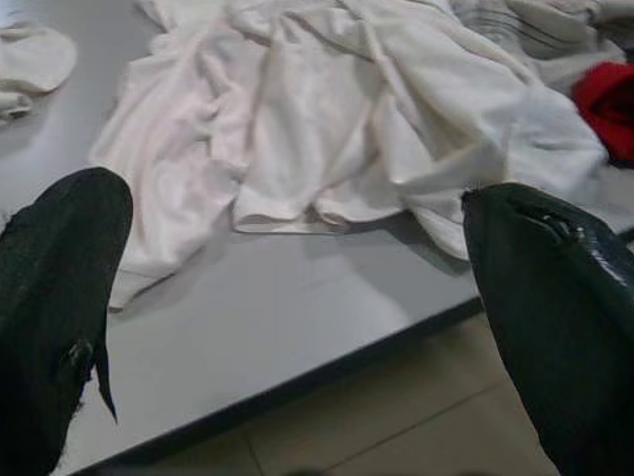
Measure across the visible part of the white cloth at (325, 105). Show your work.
Actual size ~ 27.6 cm
Endpoints: (97, 140), (538, 74)
Size in the image = sqrt((538 - 97)**2 + (140 - 74)**2) = 446 px
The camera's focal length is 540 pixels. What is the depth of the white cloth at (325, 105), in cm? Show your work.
Distance from the camera = focal length * actual size / size in the image = 540 * 27.6 / 446 = 33.4 cm
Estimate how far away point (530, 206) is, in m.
0.082
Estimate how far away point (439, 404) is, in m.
0.768
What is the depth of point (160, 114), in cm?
37.9
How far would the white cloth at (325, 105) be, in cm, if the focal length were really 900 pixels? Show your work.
Distance from the camera = focal length * actual size / size in the image = 900 * 27.6 / 446 = 55.7 cm
